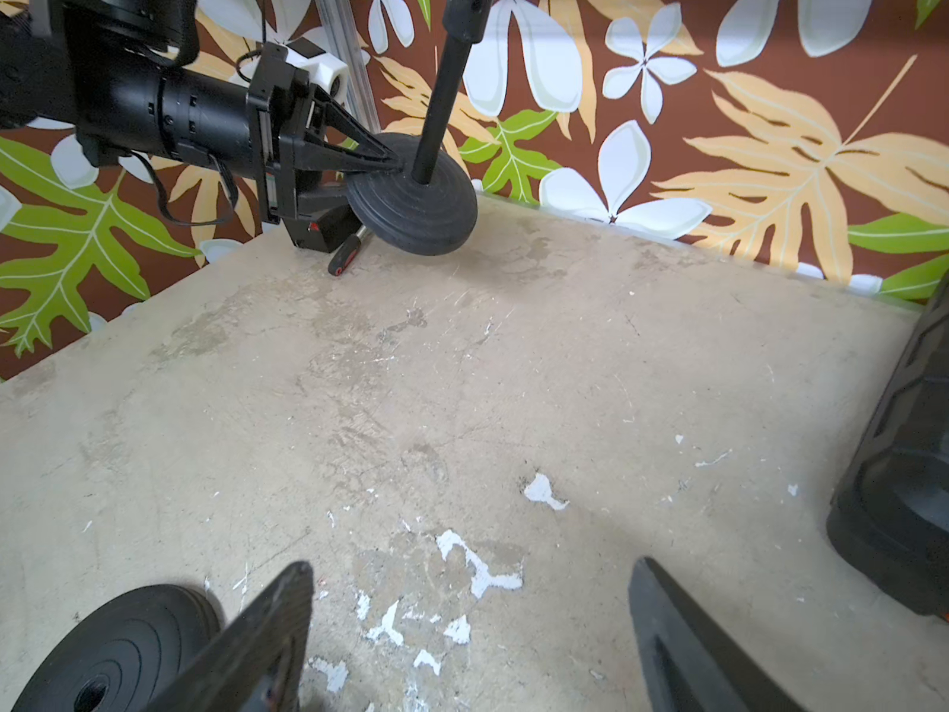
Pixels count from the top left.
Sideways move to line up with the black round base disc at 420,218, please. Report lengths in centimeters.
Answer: Left 3.9 cm
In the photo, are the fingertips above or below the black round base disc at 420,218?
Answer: Below
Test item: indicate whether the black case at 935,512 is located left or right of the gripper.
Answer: Right
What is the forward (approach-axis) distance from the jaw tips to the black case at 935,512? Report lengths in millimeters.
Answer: 72 mm
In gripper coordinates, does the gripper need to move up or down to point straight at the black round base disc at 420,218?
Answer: Up
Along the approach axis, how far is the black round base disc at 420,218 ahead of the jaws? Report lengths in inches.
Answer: 10.1 in
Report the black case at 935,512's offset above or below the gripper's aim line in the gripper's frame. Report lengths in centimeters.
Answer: Down 5.3 cm
